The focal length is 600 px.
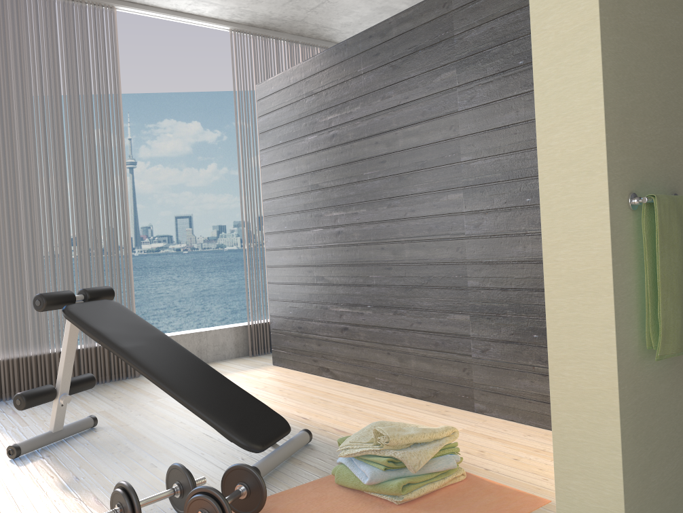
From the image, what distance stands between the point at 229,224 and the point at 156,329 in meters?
31.0

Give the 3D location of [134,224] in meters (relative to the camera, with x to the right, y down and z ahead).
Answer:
(-11.22, -1.73, 32.68)

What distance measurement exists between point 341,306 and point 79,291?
1604 mm

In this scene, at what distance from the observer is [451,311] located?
3.14m

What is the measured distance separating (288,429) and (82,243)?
2439mm

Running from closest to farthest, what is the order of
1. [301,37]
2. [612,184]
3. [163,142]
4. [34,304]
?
[612,184], [34,304], [301,37], [163,142]

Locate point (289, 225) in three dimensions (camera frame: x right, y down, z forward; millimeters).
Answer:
(-373, -219, 4322)

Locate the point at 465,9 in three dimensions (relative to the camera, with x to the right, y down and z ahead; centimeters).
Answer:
(61, -121, 295)

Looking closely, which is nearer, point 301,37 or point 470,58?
point 470,58

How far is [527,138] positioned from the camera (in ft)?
8.89

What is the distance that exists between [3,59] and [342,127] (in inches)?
90.4

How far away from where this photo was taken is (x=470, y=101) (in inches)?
116

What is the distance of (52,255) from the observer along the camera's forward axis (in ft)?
13.6

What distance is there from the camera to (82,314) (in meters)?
2.70

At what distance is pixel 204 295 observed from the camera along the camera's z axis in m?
33.2

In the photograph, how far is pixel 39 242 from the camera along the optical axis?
407 centimetres

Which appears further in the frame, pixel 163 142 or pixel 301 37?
pixel 163 142

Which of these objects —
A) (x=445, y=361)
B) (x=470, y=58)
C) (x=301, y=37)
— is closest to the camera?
(x=470, y=58)

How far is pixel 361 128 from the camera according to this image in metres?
3.62

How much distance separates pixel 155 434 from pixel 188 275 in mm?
30980

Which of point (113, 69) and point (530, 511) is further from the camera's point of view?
point (113, 69)

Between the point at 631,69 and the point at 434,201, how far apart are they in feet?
5.32

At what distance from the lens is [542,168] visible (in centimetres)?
166
